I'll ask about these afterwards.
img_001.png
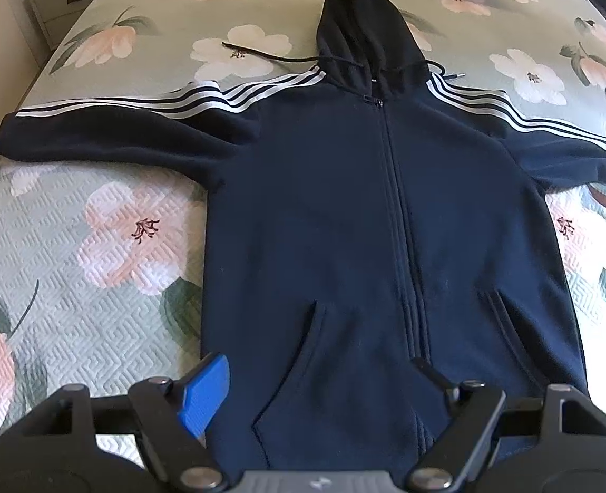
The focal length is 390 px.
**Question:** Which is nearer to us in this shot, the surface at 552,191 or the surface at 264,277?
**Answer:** Looks like the surface at 264,277.

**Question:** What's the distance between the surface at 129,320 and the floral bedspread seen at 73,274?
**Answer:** Straight line: 118 millimeters.

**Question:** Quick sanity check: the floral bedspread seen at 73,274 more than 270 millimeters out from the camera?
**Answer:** yep

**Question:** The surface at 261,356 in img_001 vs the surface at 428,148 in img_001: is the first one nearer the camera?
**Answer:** yep

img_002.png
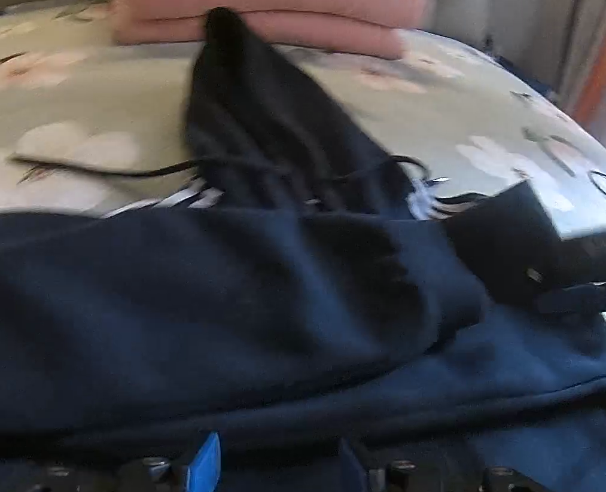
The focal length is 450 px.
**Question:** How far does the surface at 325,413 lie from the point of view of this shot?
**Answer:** 227 millimeters from the camera.

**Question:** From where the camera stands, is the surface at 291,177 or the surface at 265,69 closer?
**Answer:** The surface at 291,177 is closer to the camera.

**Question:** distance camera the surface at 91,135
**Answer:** Depth: 439 millimeters.

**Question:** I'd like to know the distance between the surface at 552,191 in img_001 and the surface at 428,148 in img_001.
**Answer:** That's roughly 227 millimeters.

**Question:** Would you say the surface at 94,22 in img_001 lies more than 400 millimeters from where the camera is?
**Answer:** yep

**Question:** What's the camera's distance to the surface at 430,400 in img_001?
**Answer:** It's roughly 409 millimeters from the lens.

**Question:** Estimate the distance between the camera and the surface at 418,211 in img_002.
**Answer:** It's 409 millimeters away.

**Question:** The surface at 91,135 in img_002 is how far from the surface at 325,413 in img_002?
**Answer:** Close to 384 millimeters.

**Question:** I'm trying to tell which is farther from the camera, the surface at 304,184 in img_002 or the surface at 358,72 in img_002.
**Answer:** The surface at 358,72 in img_002 is further away.

